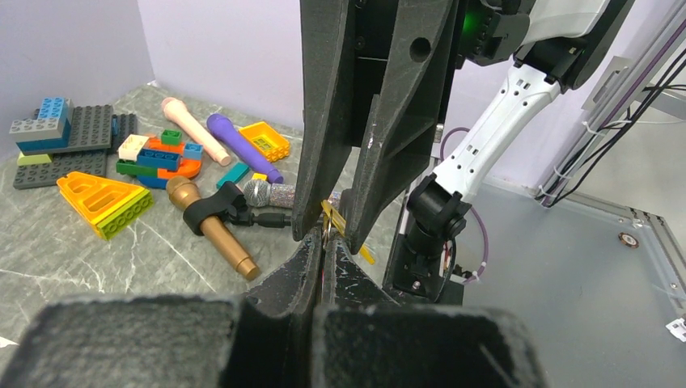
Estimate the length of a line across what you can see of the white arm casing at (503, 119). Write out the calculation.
Physical size ≈ 19.2 cm
Edge pixels: (446, 190), (542, 72)
Apparent size = √((542 − 446)² + (190 − 72)²) = 152 px
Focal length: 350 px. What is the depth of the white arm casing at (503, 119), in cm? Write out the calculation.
Distance = focal length × physical size / apparent size = 350 × 19.2 / 152 = 44.2 cm
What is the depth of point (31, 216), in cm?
54.4
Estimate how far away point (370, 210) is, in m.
0.133
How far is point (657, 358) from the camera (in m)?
0.535
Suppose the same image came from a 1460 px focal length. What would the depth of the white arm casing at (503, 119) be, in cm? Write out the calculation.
Distance = focal length × physical size / apparent size = 1460 × 19.2 / 152 = 184.4 cm
